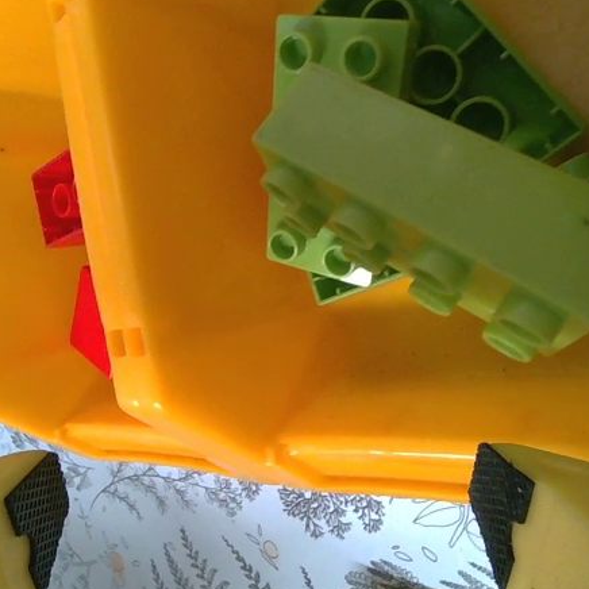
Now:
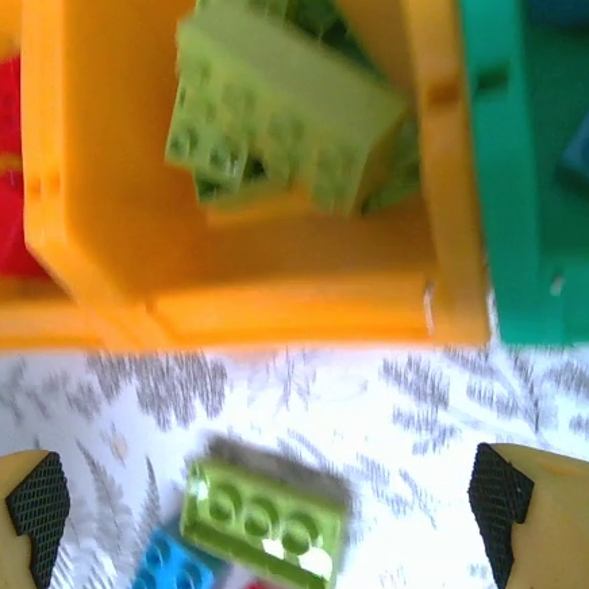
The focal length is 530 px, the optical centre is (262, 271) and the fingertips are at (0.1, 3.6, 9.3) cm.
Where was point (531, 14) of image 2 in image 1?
out of view
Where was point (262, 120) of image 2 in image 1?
[400, 241]
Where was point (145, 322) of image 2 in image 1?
[278, 471]
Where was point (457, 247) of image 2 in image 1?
out of view
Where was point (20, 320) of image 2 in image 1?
[142, 436]
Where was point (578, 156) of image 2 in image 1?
out of view
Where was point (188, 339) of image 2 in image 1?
[338, 483]
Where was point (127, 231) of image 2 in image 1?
[237, 366]
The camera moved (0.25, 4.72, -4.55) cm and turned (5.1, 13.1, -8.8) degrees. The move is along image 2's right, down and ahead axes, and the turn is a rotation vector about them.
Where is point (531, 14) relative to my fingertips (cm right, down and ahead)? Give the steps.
Same point in image 1: out of view, so can't triangulate
Depth ≈ 16.1 cm
Right of the camera ≈ 8.3 cm
Down from the camera ≈ -7.9 cm
Offset = (right, down, depth) - fingertips = (8.3, -7.9, 16.1) - (0.1, 3.6, 9.3) = (8.2, -11.5, 6.8) cm
Between the fingers? no
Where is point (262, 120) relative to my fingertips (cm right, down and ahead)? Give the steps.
Same point in image 1: (400, 241)
Lens distortion: small
Without the rotation = (400, 241) rotated by (-5.1, -13.1, 8.8) degrees = (276, 300)
Parallax in y = 300 - 120 = 180 px
Pixels from centre = 300 - 271 = 29 px
Depth = (focal length * move down - pixels from centre * move ahead) / parallax = (530 * 4.72 - 29 * (-4.55)) / 180 = (2501.6 - (-131.95)) / 180 = 2633.55 / 180 = 14.6 cm
Right of the camera = (x - centre x) * depth / focal length = (262 - 262) * 14.6 / 530 = 0.0 cm
Down from the camera = (y - centre y) * depth / focal length = (120 - 271) * 14.6 / 530 = -4.2 cm
Offset = (right, down, depth) - fingertips = (0.0, -4.2, 14.6) - (0.1, 3.6, 9.3) = (-0.1, -7.8, 5.3) cm
Between the fingers? no
